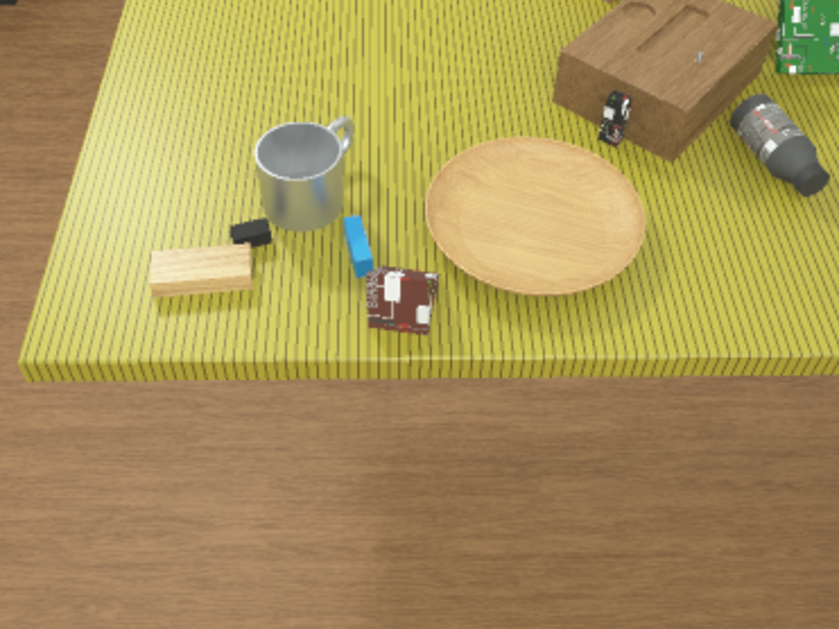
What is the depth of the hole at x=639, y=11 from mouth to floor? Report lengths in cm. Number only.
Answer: 0.5
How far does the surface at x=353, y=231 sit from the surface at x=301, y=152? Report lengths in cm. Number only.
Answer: 10.8
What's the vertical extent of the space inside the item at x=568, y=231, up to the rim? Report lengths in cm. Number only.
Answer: 2.0
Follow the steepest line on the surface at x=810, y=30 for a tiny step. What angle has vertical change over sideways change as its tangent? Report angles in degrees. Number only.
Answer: 49
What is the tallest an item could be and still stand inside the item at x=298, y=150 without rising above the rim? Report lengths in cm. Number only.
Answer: 6.0
